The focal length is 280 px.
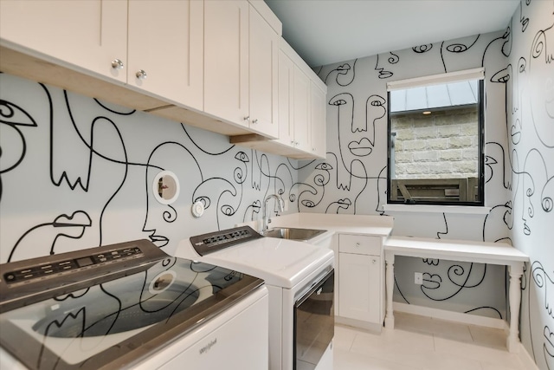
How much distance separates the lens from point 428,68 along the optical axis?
275 centimetres

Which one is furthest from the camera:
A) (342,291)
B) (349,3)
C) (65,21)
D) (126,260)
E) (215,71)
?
(342,291)

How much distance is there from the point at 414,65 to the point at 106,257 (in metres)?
3.03

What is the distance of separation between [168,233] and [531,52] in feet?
8.63

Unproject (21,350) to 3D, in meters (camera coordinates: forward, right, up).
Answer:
(0.52, -0.47, -0.30)

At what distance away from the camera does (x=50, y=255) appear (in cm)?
101

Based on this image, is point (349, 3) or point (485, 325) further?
point (485, 325)

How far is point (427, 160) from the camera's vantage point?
9.20ft

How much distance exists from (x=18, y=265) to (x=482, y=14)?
3.25m

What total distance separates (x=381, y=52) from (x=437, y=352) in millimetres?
2731

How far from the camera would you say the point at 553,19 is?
1.62 metres

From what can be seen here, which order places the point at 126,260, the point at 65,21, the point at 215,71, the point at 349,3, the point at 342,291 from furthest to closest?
the point at 342,291, the point at 349,3, the point at 215,71, the point at 126,260, the point at 65,21

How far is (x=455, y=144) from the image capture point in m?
2.70

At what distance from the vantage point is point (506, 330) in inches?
93.9

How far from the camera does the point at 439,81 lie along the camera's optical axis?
106 inches

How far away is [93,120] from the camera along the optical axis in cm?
115

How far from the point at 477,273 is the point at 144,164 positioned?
2.89 metres

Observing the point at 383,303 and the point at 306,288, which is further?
the point at 383,303

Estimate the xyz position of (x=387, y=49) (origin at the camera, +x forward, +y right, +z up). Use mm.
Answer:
(2830, 1109, 1357)

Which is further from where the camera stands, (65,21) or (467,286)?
(467,286)

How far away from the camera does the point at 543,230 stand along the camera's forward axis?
177 cm

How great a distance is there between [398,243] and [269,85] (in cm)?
175

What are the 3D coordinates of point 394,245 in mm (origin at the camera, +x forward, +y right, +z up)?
(2418, 1007, -520)
